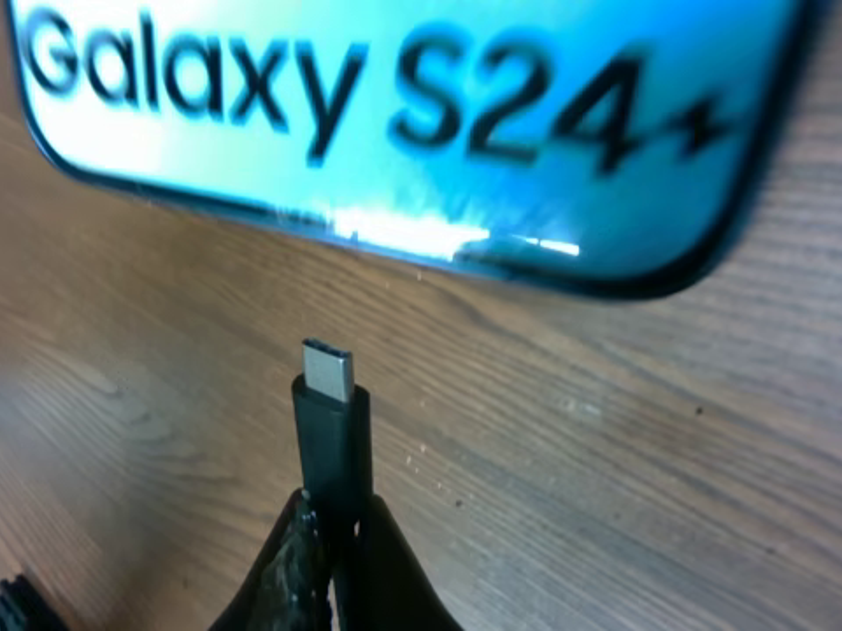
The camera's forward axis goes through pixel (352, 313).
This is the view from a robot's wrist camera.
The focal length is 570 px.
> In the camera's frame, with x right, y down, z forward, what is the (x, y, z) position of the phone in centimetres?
(1.3, -1.3, 4.2)
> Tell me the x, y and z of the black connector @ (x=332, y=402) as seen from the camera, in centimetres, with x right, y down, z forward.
(-0.3, 1.3, 8.5)
